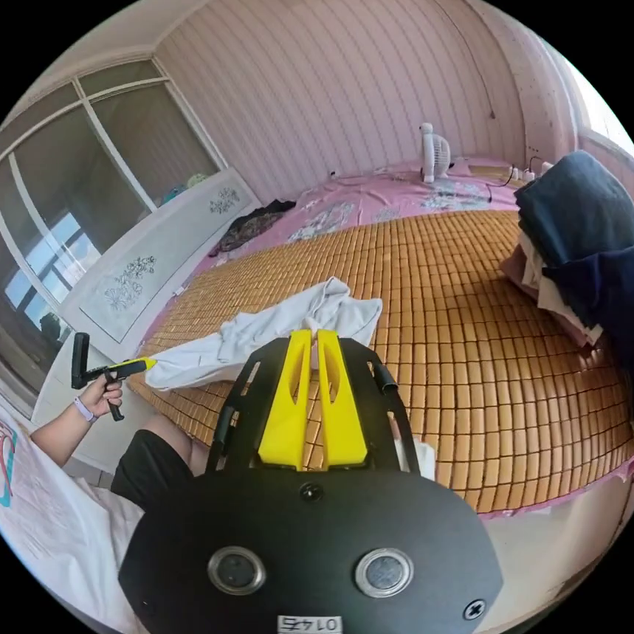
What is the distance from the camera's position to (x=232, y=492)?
4.0 centimetres

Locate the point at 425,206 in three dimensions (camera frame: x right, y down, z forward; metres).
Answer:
(0.457, -0.471, 0.743)

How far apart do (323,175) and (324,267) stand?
4.985ft

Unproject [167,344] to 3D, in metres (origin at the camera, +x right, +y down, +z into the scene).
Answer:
(-0.705, 0.120, 0.821)

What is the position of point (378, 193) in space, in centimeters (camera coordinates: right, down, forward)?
(33.4, -67.3, 100.0)

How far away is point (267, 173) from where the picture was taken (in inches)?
68.57

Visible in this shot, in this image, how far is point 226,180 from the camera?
5.381 feet

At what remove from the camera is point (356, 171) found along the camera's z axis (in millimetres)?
1573

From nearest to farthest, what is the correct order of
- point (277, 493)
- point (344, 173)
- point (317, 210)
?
1. point (277, 493)
2. point (317, 210)
3. point (344, 173)

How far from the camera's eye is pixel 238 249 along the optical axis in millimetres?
1244

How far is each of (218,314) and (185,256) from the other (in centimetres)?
91.3

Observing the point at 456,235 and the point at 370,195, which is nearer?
the point at 456,235

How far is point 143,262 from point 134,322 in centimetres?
40.4

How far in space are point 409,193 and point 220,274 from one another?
1.08 m

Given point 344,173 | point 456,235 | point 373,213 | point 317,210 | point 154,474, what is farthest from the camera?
point 344,173

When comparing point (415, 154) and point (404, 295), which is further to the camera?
point (415, 154)

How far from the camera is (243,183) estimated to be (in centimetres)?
180.8

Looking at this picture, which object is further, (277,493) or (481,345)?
(481,345)

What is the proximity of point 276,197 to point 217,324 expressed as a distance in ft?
5.76

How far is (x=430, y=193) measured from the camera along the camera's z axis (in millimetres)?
804

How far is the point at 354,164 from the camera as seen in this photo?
1539mm

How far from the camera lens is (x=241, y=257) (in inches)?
43.88

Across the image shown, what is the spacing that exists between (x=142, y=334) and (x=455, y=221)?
1743 millimetres
